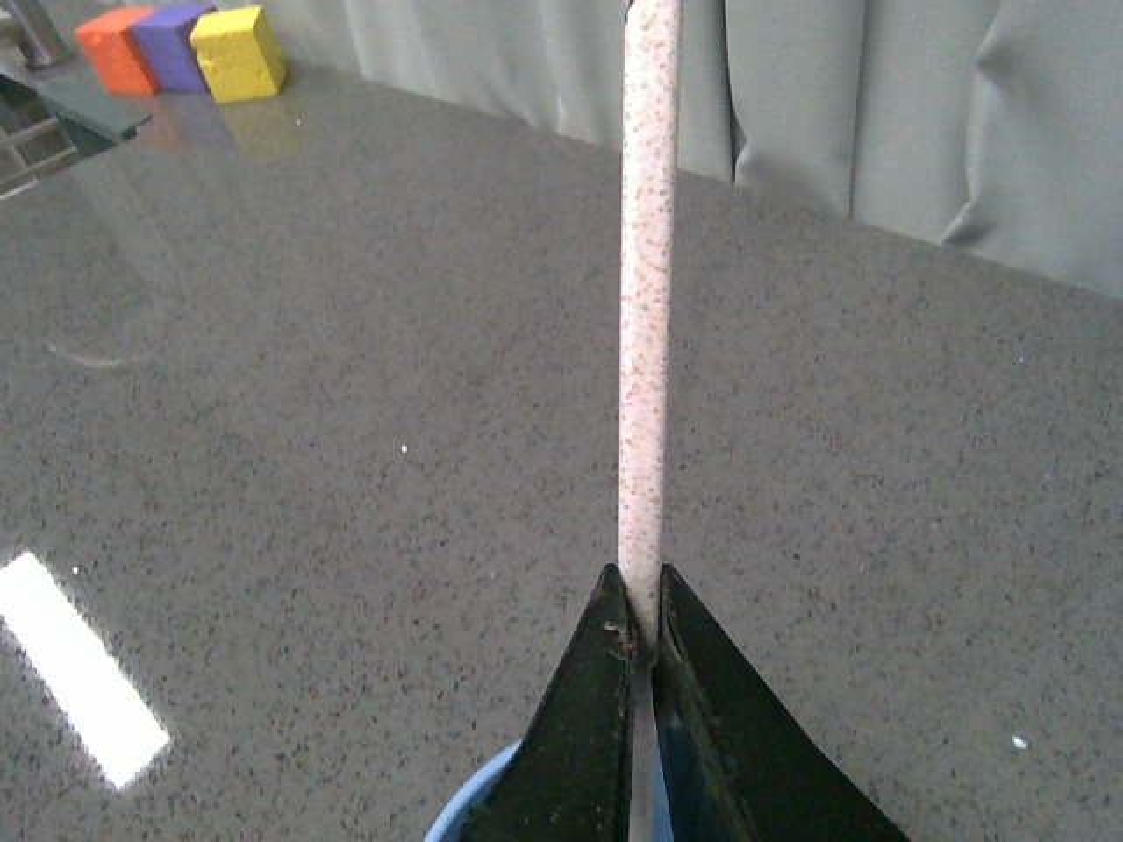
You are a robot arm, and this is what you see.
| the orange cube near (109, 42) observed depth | 698 millimeters |
